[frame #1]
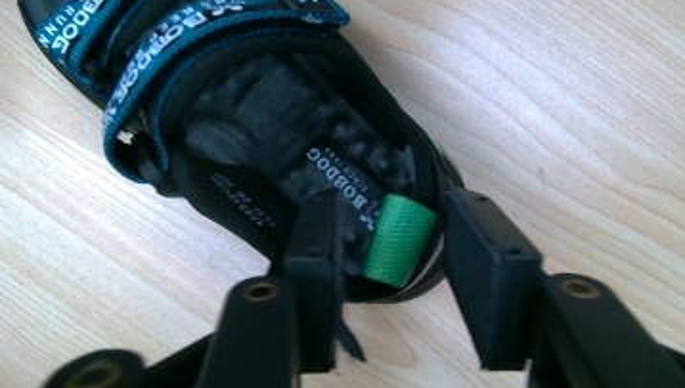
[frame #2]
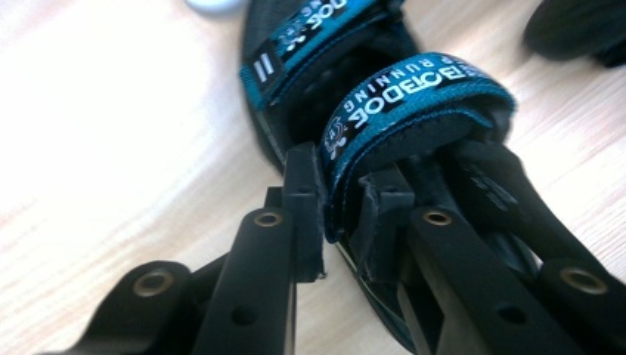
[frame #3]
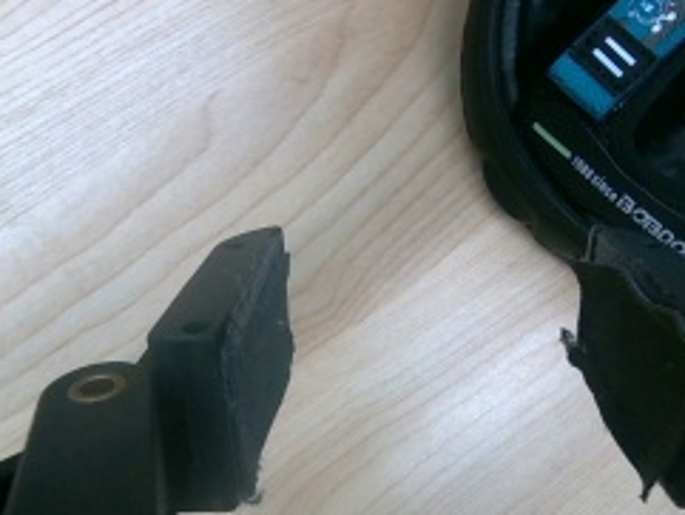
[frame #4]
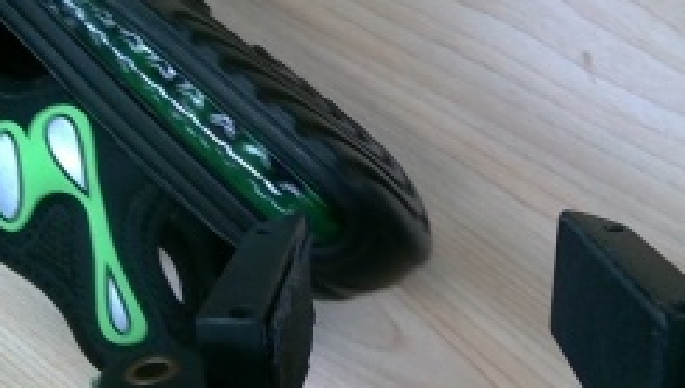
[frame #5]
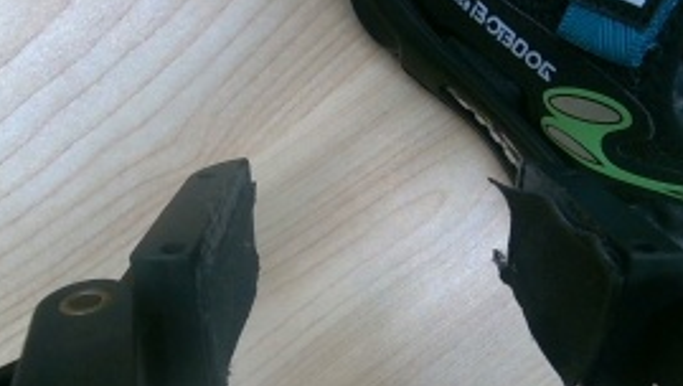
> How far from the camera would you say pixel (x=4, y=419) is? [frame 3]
About 186 millimetres.
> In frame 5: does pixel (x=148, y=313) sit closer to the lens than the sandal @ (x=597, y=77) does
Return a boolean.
True
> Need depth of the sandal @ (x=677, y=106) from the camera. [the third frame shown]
About 187 millimetres.
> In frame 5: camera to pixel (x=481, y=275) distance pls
About 182 millimetres.
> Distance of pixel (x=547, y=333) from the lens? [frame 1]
About 65 millimetres.
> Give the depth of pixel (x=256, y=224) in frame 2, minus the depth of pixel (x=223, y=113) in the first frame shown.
-71 millimetres.
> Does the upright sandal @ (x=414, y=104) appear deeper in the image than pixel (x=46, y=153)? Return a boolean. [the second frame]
False
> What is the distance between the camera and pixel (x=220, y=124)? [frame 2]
About 169 millimetres.
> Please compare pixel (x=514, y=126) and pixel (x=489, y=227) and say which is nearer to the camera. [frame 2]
Pixel (x=489, y=227).
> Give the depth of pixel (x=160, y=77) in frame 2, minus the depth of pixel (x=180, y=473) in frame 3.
90 millimetres.
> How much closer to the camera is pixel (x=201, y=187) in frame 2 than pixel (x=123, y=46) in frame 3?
32 millimetres.
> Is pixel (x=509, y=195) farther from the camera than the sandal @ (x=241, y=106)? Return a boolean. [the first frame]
True
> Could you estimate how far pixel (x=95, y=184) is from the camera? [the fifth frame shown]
About 174 millimetres.
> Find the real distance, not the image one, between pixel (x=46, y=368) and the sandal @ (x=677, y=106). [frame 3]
About 208 millimetres.
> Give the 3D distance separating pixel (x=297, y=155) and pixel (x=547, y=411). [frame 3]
About 118 millimetres.
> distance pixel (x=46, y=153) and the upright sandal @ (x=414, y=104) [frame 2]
About 187 millimetres.
